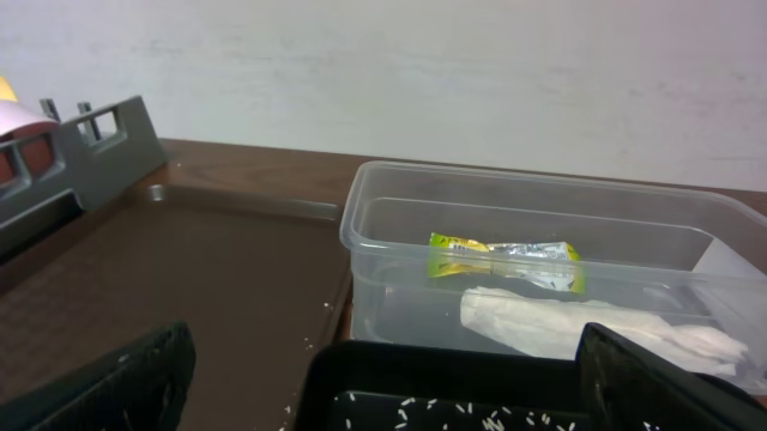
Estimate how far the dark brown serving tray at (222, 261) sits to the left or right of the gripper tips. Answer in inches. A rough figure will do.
left: 6
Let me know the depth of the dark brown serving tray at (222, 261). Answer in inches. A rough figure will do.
15
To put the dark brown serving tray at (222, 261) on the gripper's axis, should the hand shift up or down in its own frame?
down
